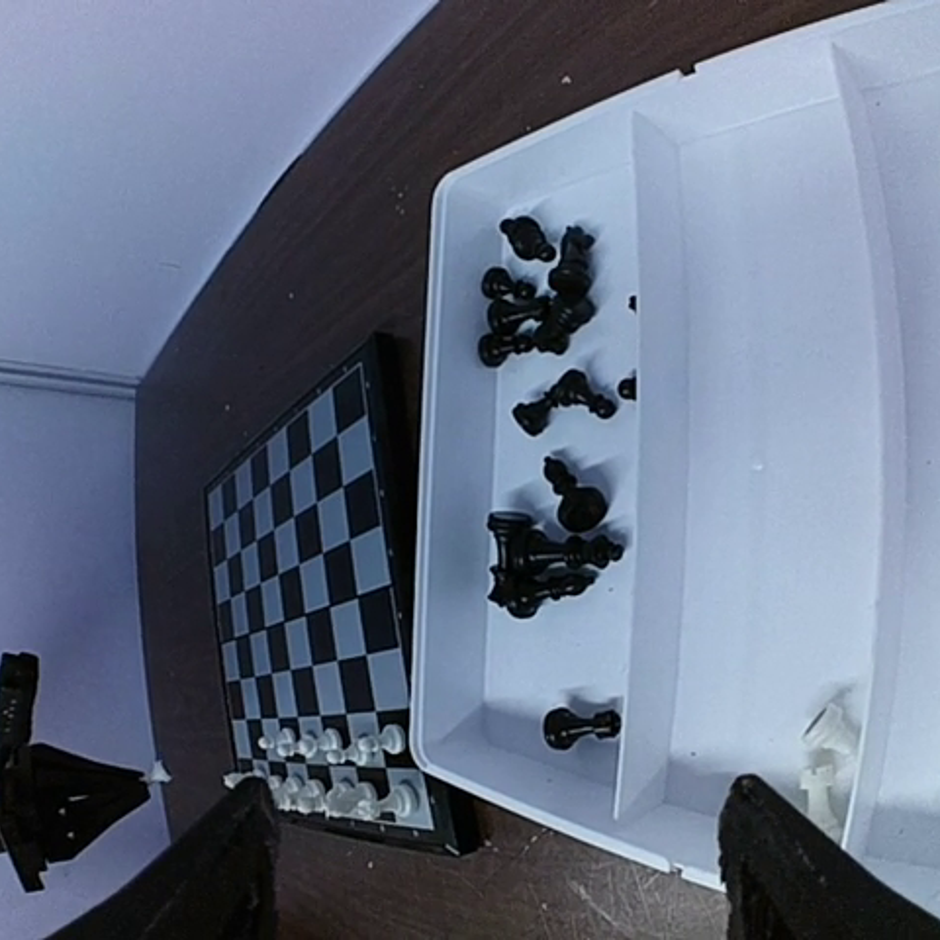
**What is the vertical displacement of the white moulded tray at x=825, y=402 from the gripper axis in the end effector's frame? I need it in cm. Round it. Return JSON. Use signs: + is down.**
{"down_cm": -3}

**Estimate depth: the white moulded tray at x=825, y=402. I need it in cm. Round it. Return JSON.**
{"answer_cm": 20}

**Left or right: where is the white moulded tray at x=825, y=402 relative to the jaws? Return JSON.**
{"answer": "right"}

